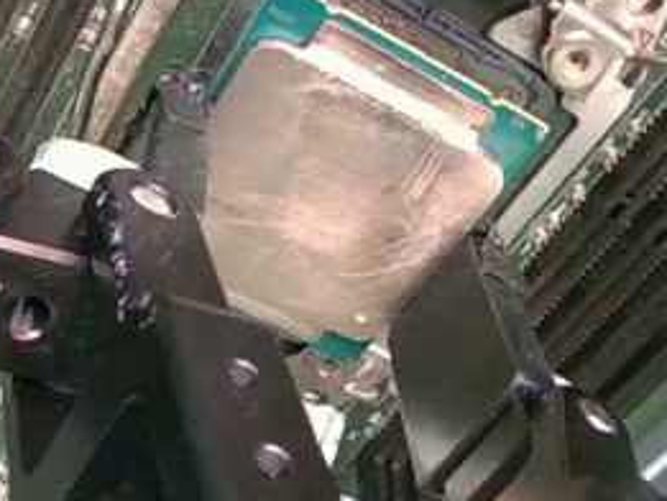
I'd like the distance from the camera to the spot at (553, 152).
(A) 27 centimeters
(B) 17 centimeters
(B)

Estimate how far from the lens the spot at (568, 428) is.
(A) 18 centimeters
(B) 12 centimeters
(B)

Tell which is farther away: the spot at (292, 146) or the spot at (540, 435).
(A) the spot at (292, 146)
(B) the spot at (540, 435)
(A)

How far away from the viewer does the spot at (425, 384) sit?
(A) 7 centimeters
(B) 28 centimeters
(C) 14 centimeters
(C)

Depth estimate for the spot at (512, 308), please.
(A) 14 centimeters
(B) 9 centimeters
(A)

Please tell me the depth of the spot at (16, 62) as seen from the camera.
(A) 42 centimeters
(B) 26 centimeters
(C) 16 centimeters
(C)

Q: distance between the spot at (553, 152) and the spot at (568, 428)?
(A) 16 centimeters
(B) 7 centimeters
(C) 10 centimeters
(B)

